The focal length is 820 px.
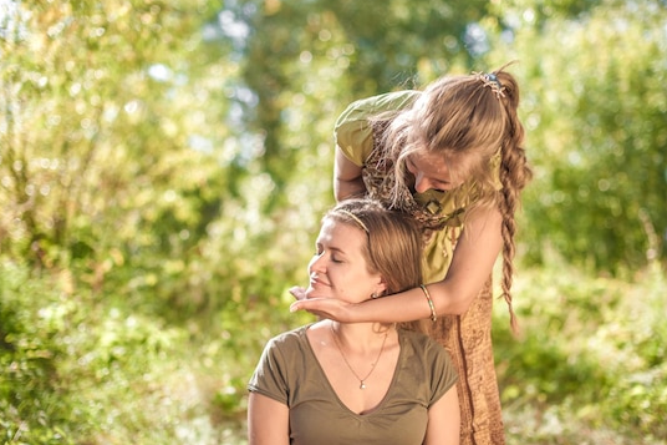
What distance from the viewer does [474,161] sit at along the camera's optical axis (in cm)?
259

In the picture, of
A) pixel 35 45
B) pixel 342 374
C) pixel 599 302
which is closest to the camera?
pixel 342 374

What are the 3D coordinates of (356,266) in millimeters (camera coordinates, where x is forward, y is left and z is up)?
(2625, -74, -139)

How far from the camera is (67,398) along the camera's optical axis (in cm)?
391

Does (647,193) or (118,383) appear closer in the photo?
(118,383)

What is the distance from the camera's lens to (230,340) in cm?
551

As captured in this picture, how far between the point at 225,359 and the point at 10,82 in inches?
85.0

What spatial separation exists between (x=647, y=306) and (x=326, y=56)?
6363 millimetres

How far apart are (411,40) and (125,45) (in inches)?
281

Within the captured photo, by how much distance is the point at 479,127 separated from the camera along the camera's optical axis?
2.55 metres

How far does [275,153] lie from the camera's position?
1425cm

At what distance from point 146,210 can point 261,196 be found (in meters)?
2.71

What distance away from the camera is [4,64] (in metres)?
4.24

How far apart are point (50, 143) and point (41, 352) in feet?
7.16

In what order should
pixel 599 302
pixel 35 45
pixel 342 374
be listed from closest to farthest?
1. pixel 342 374
2. pixel 35 45
3. pixel 599 302

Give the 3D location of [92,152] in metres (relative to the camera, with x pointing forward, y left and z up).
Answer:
(6.19, 1.80, 0.52)

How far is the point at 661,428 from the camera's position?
4200 mm

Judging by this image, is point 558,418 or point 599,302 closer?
point 558,418

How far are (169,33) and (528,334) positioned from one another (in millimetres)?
3474

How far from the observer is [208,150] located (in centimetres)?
853

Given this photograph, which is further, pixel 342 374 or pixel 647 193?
pixel 647 193

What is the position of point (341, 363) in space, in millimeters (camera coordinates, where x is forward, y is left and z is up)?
(2615, -26, -448)

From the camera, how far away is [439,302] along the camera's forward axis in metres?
2.63
